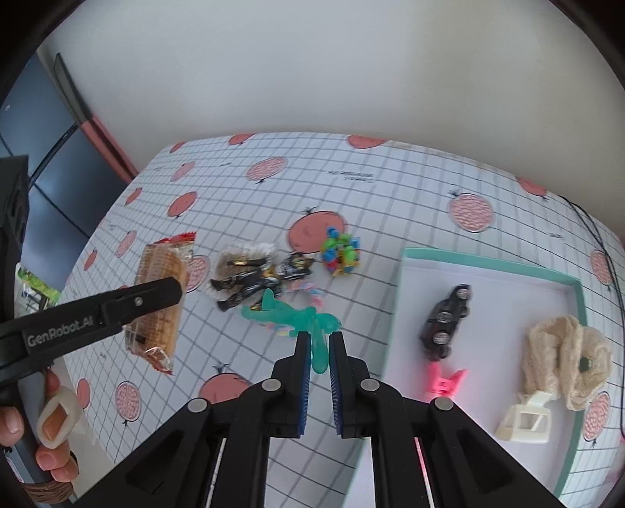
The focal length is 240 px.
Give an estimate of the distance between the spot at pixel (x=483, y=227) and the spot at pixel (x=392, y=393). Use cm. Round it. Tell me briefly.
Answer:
Just about 26 cm.
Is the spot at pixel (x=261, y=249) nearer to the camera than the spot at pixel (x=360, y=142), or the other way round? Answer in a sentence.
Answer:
That's the spot at pixel (x=261, y=249).
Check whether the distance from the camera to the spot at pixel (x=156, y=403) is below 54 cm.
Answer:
Yep
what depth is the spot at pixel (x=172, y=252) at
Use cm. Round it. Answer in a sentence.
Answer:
I'd say 14 cm.
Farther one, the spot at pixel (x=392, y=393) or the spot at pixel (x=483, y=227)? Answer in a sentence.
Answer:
The spot at pixel (x=483, y=227), it's more distant.
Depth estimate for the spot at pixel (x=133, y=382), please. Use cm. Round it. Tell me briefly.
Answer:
Maybe 24 cm.
